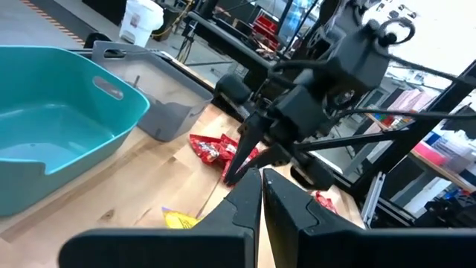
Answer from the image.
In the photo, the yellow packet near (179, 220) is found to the left of the gripper.
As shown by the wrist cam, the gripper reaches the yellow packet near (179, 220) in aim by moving down.
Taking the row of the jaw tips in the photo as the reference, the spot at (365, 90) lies above it.
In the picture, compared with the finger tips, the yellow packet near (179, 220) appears lower.
